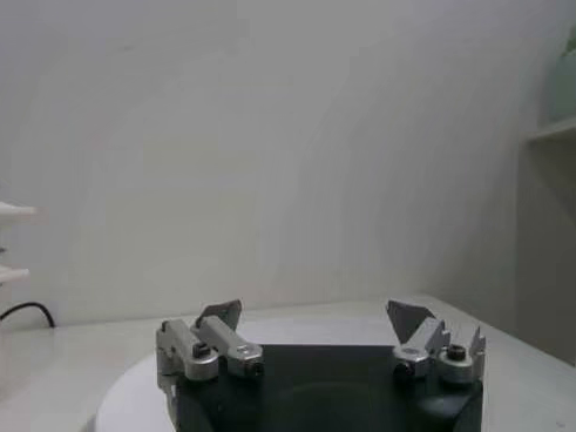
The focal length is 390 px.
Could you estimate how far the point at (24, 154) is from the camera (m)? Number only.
0.646
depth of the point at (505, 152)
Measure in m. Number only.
0.717
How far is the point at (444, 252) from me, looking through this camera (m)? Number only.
0.711
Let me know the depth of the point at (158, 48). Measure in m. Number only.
0.656
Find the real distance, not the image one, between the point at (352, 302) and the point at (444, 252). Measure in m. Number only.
0.197
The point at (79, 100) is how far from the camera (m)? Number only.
0.649
